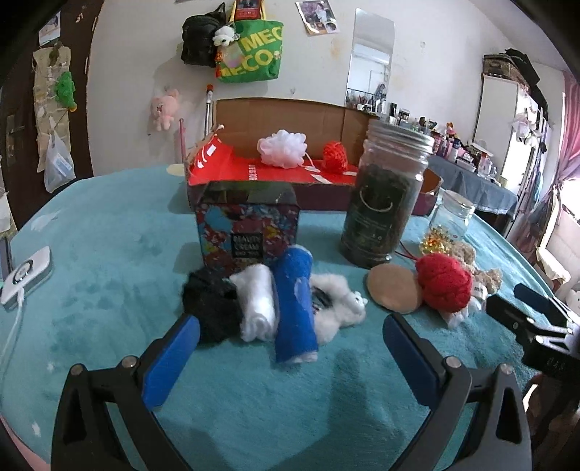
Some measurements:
Between the small white plush and the black fluffy ball at (211,301), the object deeper in the scene is the small white plush.
Between the cardboard box and the red yarn ball at (443,282), the object deeper in the scene is the cardboard box.
Between the patterned tin and the white rolled cloth at (255,301), the object deeper in the scene is the patterned tin.
Between the white pouf and the blue rolled cloth at (295,307), the object deeper in the scene is the white pouf.
The estimated width of the blue rolled cloth at (295,307) is 2.0 centimetres.
Measured in 3D, the distance from the small white plush at (339,306) to the cardboard box at (290,172) is 30.1 centimetres.
Going straight from the black fluffy ball at (211,301) to the blue rolled cloth at (295,307) covers 4.8 centimetres.
